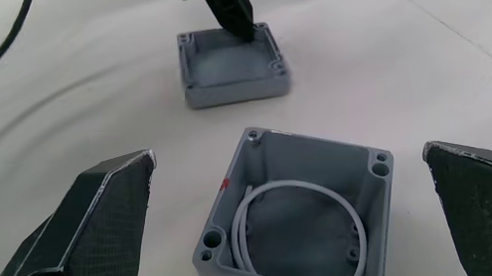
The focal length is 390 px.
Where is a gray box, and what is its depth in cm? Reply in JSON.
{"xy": [302, 237], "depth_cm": 18.9}
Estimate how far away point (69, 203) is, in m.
0.070
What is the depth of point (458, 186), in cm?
8.8
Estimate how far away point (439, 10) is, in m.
0.347
